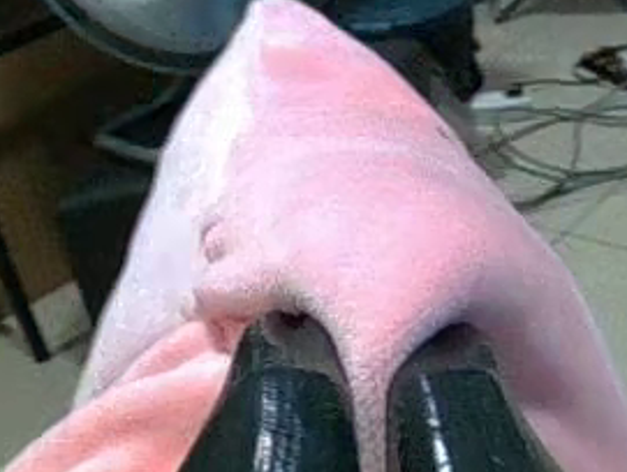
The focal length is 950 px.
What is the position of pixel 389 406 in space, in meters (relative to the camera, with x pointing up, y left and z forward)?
(-0.014, -0.006, 0.075)

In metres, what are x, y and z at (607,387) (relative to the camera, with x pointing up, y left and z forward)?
(-0.017, -0.033, 0.108)

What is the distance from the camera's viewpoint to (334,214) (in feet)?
0.316

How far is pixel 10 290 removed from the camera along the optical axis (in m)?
1.280

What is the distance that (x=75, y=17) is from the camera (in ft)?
3.539

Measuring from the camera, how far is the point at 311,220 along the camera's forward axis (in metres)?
0.097

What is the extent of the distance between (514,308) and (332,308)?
0.020m

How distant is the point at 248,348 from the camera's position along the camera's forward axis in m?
0.083

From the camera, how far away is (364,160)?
0.371 feet

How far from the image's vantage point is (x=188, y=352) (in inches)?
5.18

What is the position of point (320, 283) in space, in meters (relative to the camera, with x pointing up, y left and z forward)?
(-0.004, -0.001, 0.086)

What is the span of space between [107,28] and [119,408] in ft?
3.355

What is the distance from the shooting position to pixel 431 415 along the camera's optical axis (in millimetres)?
71

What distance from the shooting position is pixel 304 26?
0.210m
